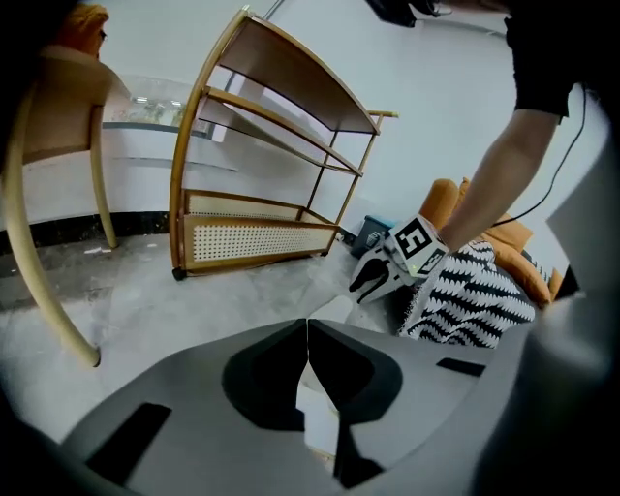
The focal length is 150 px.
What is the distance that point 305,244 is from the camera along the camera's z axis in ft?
1.989

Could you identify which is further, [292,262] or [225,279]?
[292,262]

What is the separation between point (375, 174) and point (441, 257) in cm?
112.6

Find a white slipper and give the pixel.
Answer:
[319, 418]

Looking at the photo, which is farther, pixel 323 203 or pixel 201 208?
pixel 323 203

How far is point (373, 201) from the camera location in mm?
1107

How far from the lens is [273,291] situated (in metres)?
0.443

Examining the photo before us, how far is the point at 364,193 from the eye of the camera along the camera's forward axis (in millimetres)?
1142

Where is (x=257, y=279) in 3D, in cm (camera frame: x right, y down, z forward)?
(-16.6, 10.5, 45.9)

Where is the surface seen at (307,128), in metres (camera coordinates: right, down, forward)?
(0.000, -0.623, 0.634)

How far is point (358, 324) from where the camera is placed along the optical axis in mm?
439

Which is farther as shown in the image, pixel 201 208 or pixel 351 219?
pixel 351 219

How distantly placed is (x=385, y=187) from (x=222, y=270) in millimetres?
1215

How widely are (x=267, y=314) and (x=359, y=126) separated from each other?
0.819m

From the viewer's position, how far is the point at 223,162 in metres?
0.474

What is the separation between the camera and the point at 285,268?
57.3cm

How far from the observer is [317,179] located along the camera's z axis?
79.7cm

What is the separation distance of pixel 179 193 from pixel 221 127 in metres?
0.352
